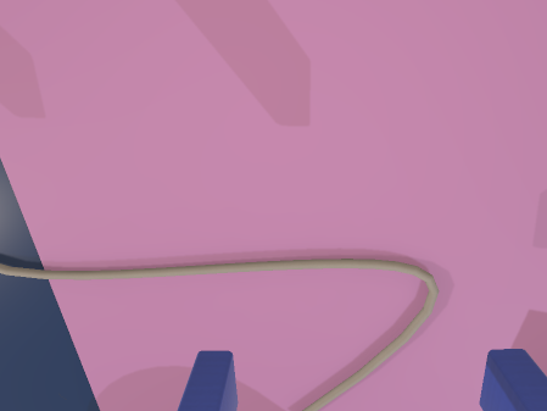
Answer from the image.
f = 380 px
What is the depth value of the spot at pixel (296, 342) in millimeters?
=> 157 millimeters.
If I drew a straight line from the spot at pixel (296, 342) to the spot at pixel (288, 259), how long would it be in millimeters?
=> 39 millimeters.
The spot at pixel (230, 220) or the spot at pixel (130, 17), farther from camera?
=> The spot at pixel (230, 220).
